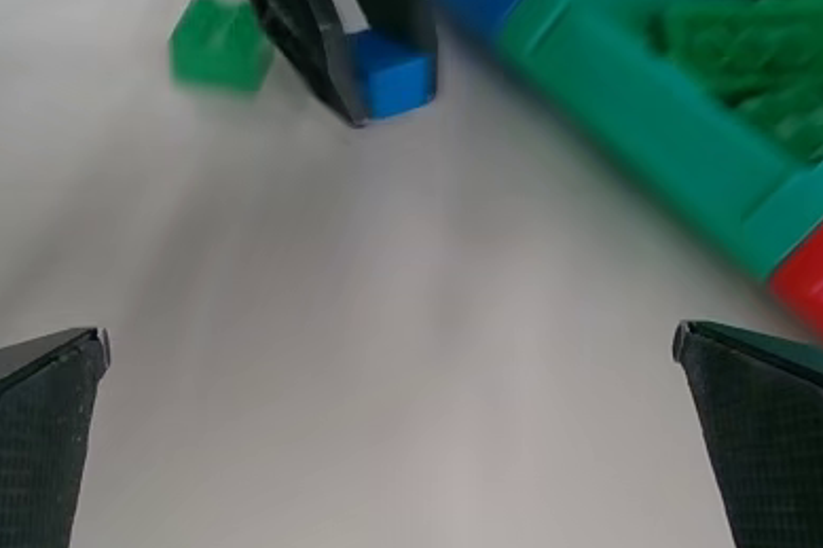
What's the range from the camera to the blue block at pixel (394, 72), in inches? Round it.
11 in
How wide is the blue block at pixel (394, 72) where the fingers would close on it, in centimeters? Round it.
3 cm
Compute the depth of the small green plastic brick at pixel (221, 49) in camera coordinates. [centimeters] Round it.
29 cm
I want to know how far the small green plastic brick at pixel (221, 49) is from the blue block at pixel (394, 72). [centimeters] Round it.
6 cm
